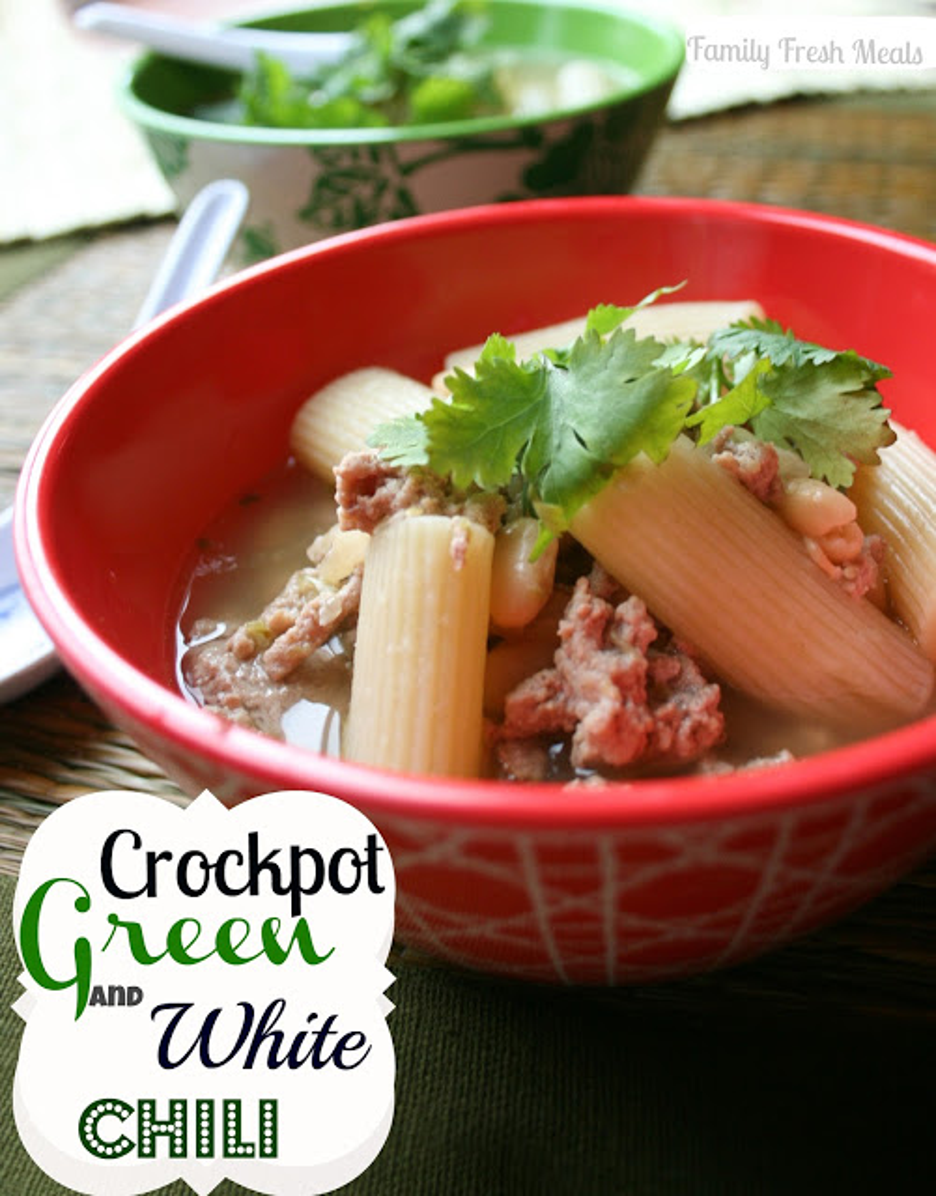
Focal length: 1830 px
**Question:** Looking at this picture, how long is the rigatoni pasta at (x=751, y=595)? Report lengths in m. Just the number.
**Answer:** 0.049

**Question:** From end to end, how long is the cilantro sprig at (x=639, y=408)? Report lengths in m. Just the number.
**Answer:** 0.066

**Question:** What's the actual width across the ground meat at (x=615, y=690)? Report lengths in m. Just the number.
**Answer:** 0.023

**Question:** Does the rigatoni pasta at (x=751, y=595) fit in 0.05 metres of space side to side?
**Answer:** Yes.

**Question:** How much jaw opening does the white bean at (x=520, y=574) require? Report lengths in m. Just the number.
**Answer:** 0.008

